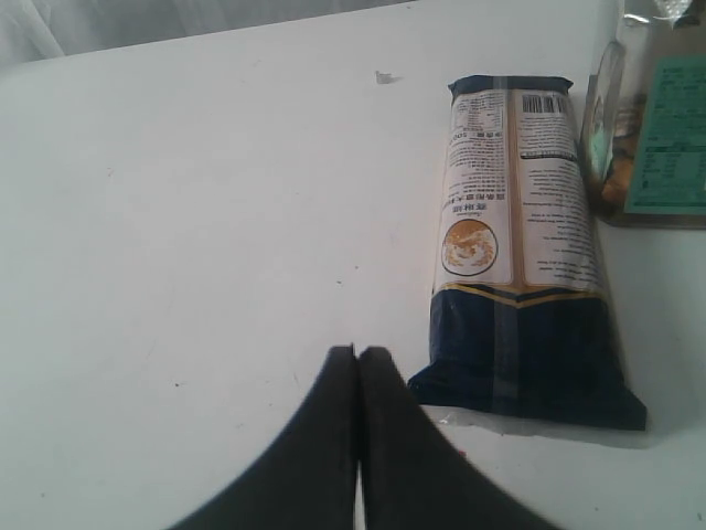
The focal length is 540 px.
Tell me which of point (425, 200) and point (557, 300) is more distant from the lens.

point (425, 200)

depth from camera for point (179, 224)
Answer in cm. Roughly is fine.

39

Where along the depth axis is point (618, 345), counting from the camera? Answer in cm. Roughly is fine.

26

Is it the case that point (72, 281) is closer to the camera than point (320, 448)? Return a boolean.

False

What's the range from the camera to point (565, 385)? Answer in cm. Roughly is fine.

23

